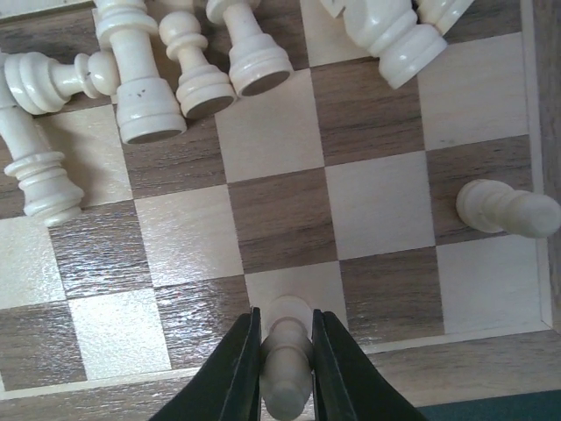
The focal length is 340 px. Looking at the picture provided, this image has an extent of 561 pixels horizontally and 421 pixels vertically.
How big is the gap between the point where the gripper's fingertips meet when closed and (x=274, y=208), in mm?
36

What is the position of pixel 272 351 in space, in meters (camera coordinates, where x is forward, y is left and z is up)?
(0.083, 0.001, -0.034)

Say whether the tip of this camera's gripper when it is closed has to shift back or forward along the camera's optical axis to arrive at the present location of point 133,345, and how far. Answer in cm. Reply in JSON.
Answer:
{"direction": "forward", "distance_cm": 2.1}

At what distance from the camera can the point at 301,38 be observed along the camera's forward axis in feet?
0.33

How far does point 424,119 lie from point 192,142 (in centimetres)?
7.1

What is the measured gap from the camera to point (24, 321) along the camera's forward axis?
0.382 feet

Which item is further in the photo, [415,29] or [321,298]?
[321,298]

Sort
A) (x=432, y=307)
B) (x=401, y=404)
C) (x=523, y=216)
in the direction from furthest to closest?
(x=432, y=307), (x=523, y=216), (x=401, y=404)

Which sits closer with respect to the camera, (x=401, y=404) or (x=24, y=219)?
(x=401, y=404)

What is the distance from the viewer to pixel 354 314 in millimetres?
111

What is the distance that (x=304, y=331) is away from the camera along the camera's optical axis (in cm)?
8.8

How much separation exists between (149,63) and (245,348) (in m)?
0.08

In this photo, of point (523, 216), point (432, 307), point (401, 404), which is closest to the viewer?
point (401, 404)

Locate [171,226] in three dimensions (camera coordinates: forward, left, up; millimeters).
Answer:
(110, 34, -5)

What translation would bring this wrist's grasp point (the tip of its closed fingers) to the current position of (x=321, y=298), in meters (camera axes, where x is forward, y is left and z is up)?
(0.015, -0.012, 0.005)

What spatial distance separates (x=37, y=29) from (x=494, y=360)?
0.18 meters

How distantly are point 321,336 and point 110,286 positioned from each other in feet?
0.25

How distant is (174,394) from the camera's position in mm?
118

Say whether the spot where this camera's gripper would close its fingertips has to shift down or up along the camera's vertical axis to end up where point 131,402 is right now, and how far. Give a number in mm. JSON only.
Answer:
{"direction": "down", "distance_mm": 34}

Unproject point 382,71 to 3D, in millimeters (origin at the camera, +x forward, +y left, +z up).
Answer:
(92, -28, 38)

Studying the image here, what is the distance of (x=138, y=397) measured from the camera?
0.12 meters

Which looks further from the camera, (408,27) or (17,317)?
(17,317)

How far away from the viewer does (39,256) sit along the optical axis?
11.3 centimetres

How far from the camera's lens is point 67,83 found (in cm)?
9.5

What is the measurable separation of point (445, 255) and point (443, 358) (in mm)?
35

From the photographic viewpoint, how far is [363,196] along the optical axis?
10.6 cm
